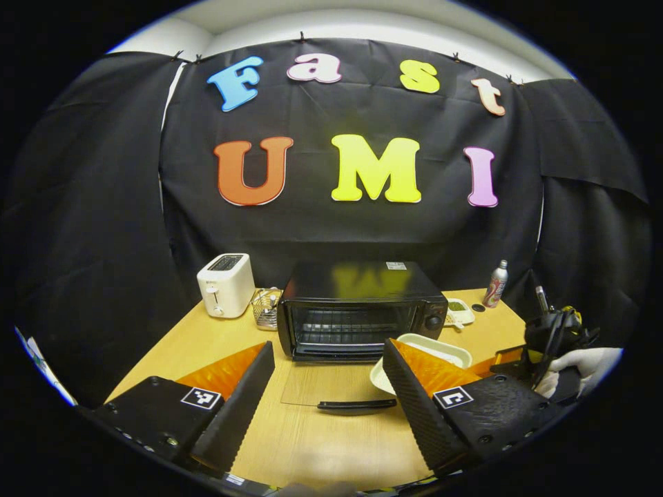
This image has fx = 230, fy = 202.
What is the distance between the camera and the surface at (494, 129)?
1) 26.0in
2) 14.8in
1) 26.0in

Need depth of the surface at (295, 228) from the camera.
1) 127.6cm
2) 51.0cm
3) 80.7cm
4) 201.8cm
3) 80.7cm

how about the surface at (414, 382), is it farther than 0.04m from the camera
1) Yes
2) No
1) Yes

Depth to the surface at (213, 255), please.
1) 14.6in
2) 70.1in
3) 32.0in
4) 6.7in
3) 32.0in

